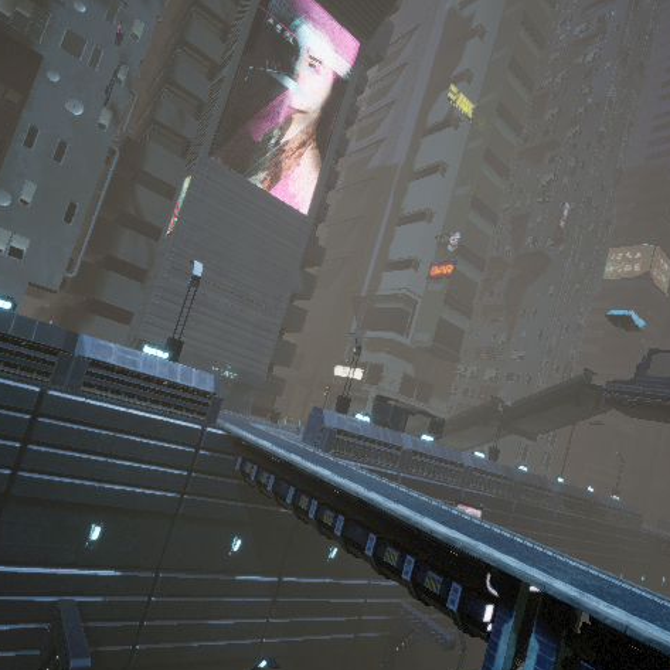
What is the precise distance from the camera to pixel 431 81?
62332mm

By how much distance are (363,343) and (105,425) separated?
41.2 m

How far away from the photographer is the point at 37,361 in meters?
14.8

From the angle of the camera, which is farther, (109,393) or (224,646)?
(224,646)

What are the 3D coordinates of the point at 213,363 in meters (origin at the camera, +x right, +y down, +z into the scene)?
(-8.25, 1.96, 29.68)

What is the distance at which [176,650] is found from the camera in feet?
57.0

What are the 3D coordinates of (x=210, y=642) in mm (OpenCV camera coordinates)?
(-5395, 13245, 18345)

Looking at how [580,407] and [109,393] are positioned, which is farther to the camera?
[580,407]

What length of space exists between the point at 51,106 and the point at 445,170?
4300 cm

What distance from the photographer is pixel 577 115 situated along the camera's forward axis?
227ft

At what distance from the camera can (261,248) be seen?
3167cm

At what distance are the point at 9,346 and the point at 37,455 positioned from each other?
3.76m

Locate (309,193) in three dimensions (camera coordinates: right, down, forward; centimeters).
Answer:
(-215, -1086, 3583)

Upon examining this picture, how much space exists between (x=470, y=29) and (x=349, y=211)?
25659 mm

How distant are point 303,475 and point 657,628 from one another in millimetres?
9428

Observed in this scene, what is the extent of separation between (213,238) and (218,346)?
7059 millimetres

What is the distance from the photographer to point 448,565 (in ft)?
32.8

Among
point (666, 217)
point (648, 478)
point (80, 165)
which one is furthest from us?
point (666, 217)

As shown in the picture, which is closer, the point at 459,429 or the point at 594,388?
the point at 594,388

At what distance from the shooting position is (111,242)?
2835cm

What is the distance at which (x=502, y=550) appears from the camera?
10.2 m

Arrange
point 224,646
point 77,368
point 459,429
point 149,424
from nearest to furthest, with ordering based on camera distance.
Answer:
point 77,368, point 149,424, point 224,646, point 459,429

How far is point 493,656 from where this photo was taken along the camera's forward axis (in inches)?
348
